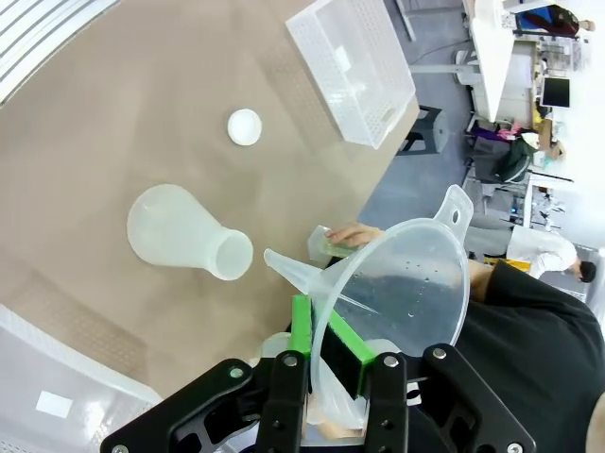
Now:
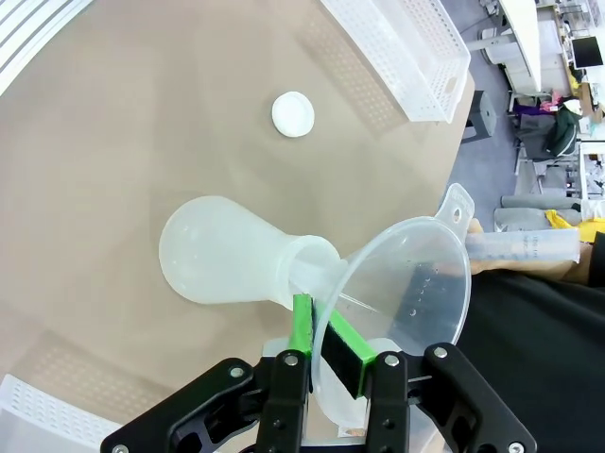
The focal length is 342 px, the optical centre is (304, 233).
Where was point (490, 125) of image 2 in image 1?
[440, 142]
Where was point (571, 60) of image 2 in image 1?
[539, 96]
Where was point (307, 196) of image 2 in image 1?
[245, 193]
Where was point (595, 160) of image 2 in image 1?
[544, 193]
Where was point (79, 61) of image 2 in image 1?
[87, 66]
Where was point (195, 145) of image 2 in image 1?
[165, 144]
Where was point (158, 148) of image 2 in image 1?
[137, 143]
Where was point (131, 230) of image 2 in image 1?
[109, 203]
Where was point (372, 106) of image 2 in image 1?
[314, 125]
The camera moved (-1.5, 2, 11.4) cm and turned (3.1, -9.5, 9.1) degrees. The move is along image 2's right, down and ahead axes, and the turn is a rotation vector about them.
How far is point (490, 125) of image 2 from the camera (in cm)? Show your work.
In image 1: (440, 142)
Lens distortion: too large to triangulate
Depth by eye ≈ 189.4 cm
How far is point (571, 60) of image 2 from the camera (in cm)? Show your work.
In image 1: (539, 96)
Lens distortion: too large to triangulate
Depth by eye ≈ 224.4 cm
